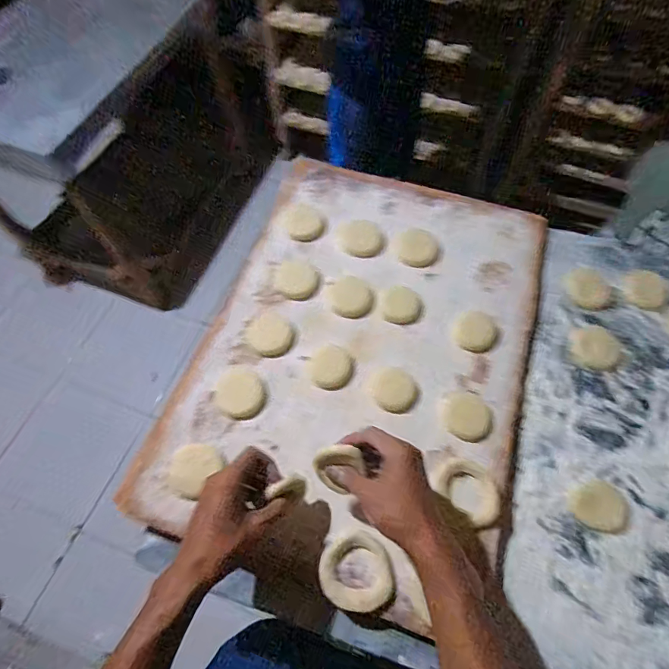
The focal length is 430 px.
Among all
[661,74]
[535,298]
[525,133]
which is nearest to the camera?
[535,298]

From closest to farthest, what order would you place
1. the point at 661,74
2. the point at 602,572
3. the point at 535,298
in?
1. the point at 602,572
2. the point at 535,298
3. the point at 661,74

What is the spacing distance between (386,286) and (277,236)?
0.595ft

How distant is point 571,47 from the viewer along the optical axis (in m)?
1.34

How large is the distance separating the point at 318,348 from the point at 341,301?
0.274ft

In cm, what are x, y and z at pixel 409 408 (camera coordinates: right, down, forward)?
(9.7, 9.5, 54.2)

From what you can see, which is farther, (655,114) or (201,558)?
(655,114)

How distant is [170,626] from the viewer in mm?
345

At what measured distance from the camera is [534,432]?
54.4cm

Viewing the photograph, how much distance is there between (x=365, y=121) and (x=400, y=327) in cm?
110.2

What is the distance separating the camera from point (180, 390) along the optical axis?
562mm

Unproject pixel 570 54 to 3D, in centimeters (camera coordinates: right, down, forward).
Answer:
(74.8, -88.4, 135.4)

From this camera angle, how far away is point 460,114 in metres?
1.53

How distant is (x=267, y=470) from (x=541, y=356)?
410mm

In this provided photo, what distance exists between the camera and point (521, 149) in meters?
1.55

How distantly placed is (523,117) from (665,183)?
56.5 centimetres

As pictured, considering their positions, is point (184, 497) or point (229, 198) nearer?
point (184, 497)

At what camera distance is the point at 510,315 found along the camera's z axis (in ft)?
1.96

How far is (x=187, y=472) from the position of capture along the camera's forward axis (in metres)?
0.51

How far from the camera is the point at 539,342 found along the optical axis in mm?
606

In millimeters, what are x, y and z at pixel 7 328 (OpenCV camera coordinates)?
(-288, -5, 377)

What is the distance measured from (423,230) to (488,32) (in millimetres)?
1115

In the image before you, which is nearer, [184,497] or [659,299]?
[184,497]
